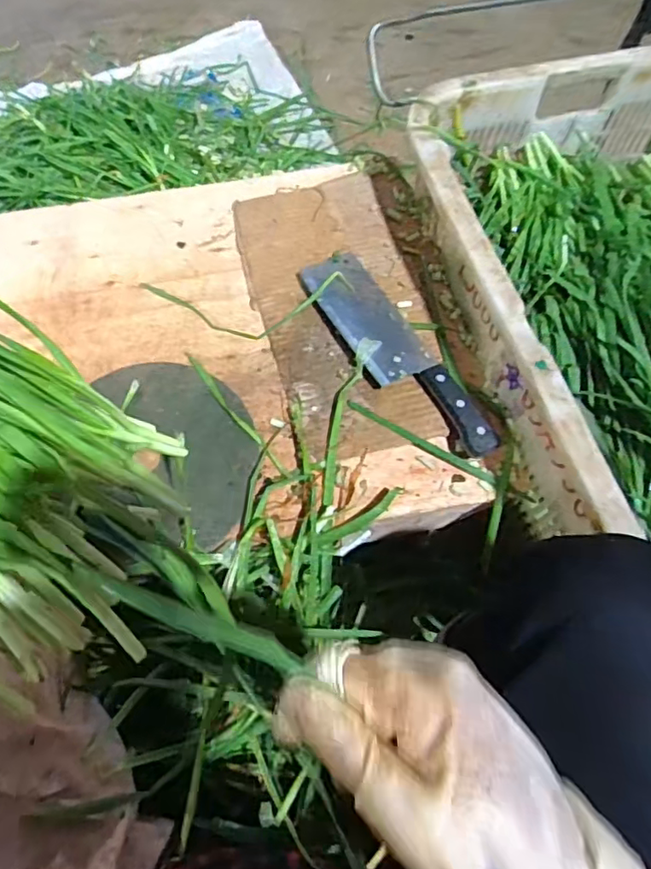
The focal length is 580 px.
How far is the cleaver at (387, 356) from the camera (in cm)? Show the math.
Edge pixels: (316, 264), (478, 459)
Real size ~ 26.1 cm
Size in pixels = sqrt((478 - 316)**2 + (459 - 264)**2) = 254 px
Depth = focal length * real size / size in pixels = 580 * 26.1 / 254 = 59.6 cm
